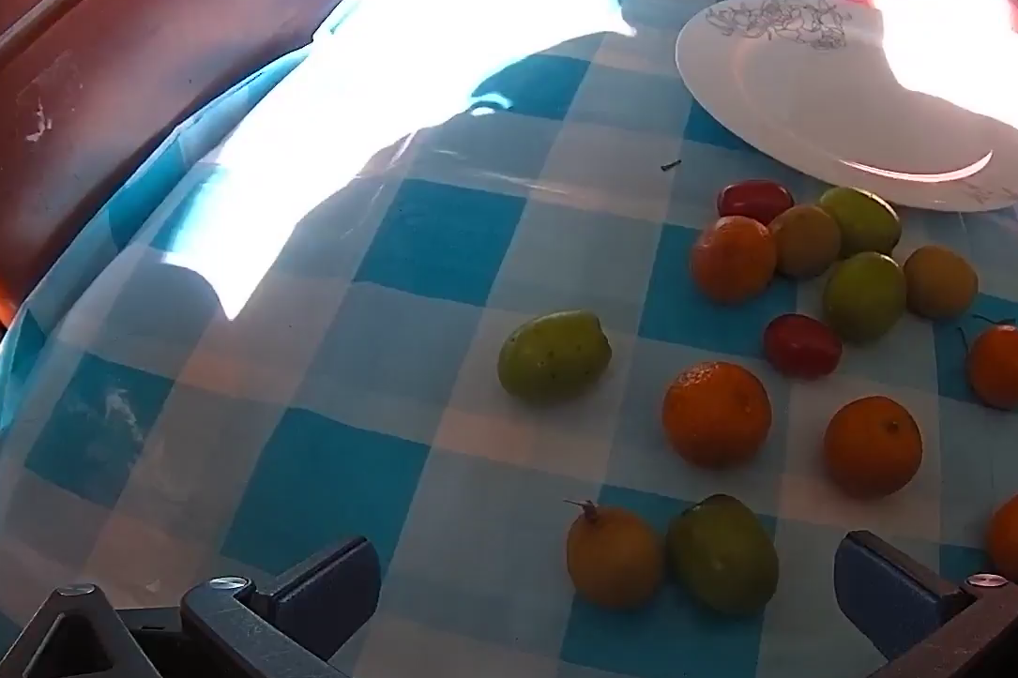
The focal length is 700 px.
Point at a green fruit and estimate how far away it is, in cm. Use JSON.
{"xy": [725, 559], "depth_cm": 18.5}
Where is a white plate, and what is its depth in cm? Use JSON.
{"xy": [876, 93], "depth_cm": 34.5}
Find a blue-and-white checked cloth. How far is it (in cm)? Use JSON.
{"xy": [250, 372], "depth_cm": 23.8}
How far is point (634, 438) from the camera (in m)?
0.229
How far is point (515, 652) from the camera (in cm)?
19.0
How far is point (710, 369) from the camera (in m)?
0.212
